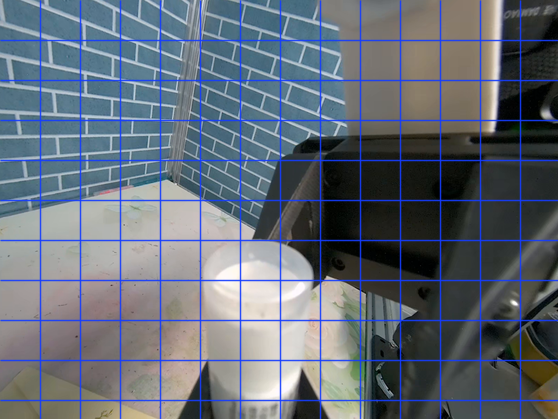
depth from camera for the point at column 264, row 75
About 66.5 centimetres.
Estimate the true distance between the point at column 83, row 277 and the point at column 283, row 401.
approx 44.9 centimetres
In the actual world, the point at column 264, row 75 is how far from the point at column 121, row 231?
It's about 52.3 centimetres.
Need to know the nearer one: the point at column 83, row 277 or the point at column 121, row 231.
The point at column 83, row 277.
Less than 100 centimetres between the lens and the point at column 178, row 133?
Yes.
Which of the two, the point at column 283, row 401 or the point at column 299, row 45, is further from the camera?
The point at column 299, row 45, by depth.
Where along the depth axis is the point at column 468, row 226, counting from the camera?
About 6.7 centimetres.
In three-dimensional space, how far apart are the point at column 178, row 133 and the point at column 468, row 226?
Roughly 83.4 centimetres.
